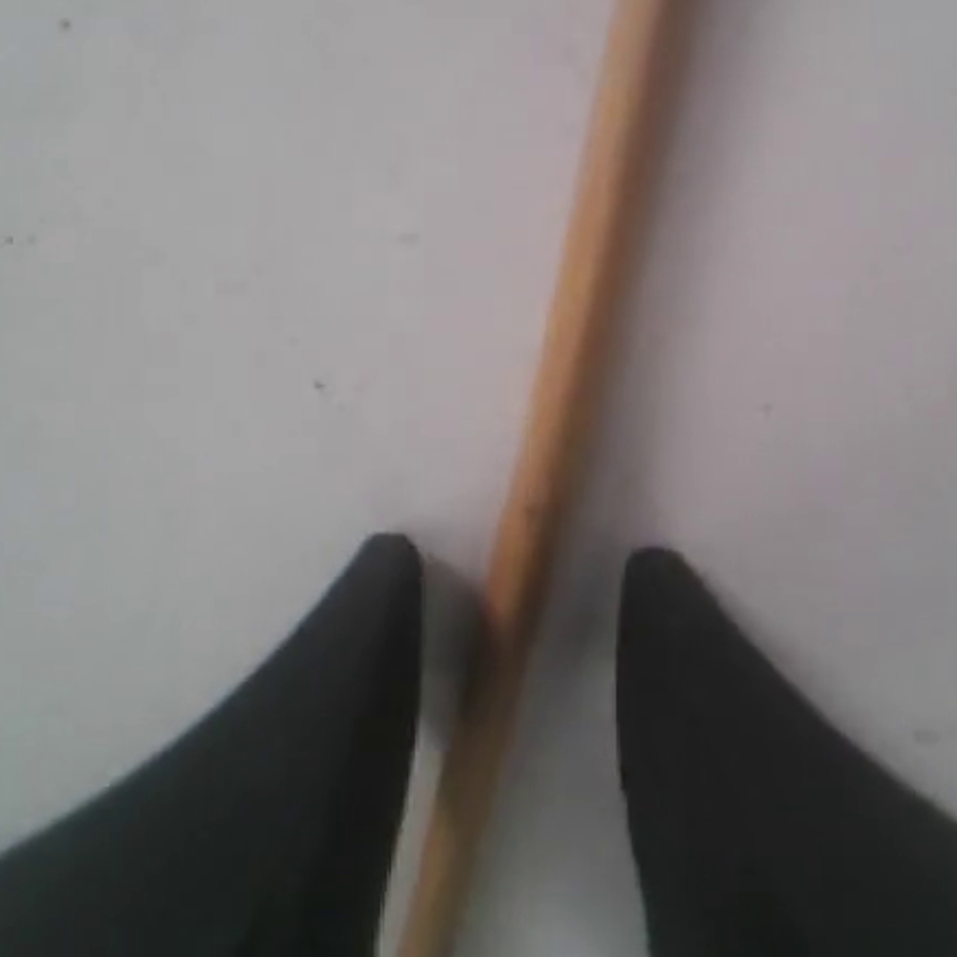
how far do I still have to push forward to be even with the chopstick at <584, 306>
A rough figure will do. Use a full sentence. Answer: The remaining forward travel before the fingers are even with the chopstick at <584, 306> is 1 cm.
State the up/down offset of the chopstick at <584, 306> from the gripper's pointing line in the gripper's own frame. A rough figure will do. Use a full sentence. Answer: In the gripper's own frame, the chopstick at <584, 306>'s up/down displacement from the approach line is 4 cm up.
